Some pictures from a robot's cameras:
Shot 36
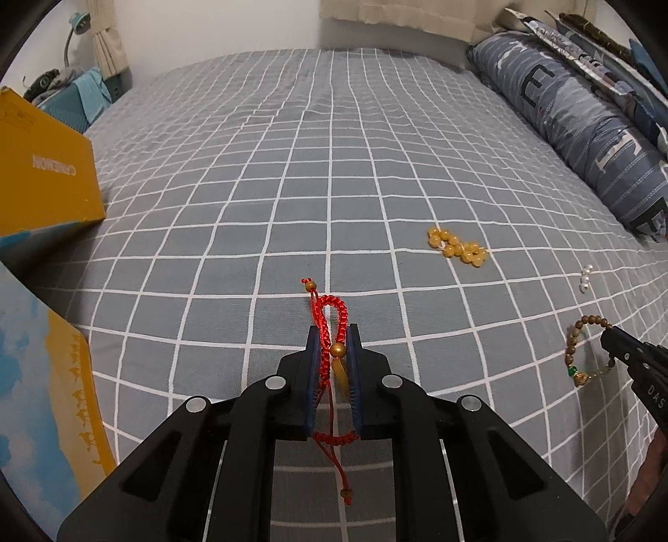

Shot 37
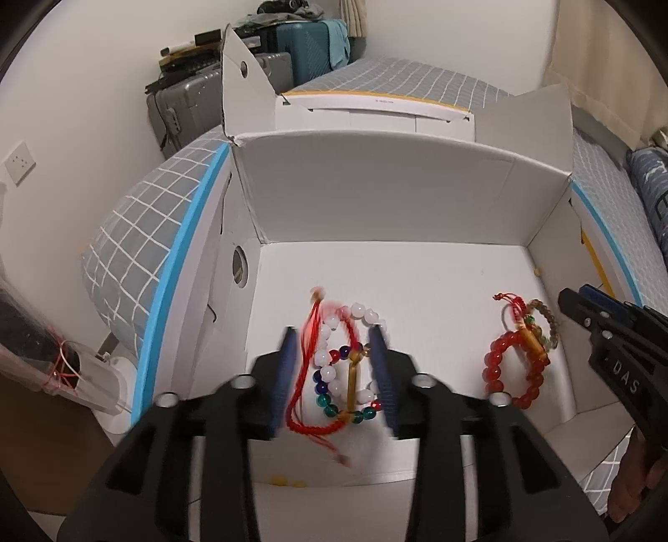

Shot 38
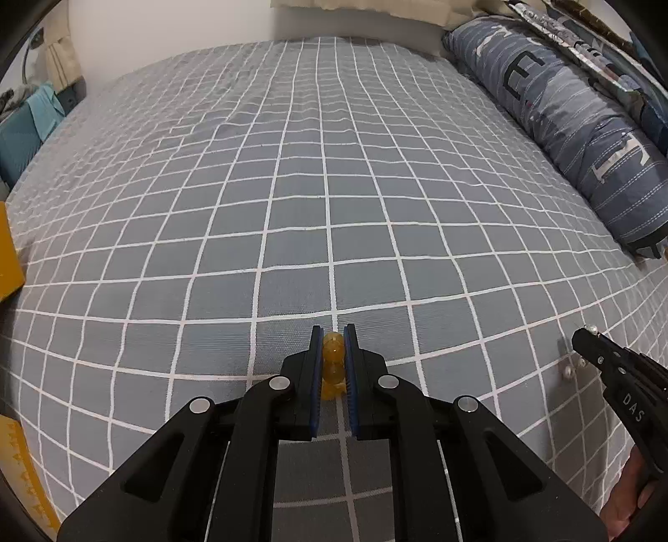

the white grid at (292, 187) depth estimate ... 22.8 cm
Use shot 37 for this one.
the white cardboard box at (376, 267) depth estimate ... 24.1 cm
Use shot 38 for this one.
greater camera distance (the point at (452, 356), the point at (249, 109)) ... the point at (249, 109)
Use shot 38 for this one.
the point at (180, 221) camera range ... 19.6 cm
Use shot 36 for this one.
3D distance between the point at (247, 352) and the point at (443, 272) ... 15.1 cm
